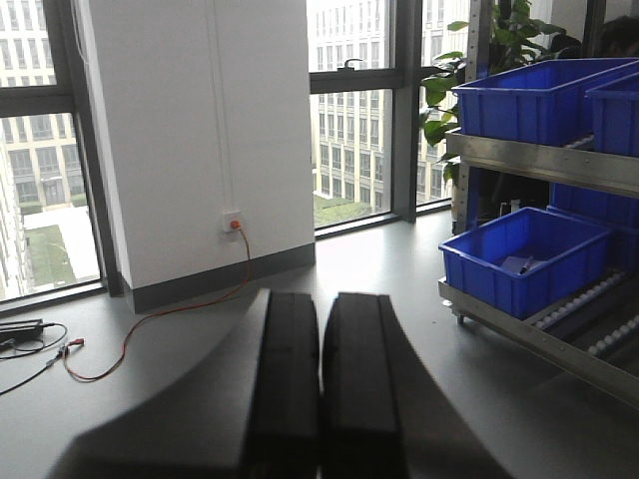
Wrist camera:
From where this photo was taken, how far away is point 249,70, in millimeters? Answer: That's 2069 millimeters.
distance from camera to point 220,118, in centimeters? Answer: The camera is 204.1 centimeters from point 220,118.
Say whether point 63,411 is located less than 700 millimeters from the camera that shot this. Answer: Nope.
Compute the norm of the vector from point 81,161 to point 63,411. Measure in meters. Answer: About 1.020 meters apart.
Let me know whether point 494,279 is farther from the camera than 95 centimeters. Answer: Yep.
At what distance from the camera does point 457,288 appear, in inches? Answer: Its depth is about 67.3 inches.
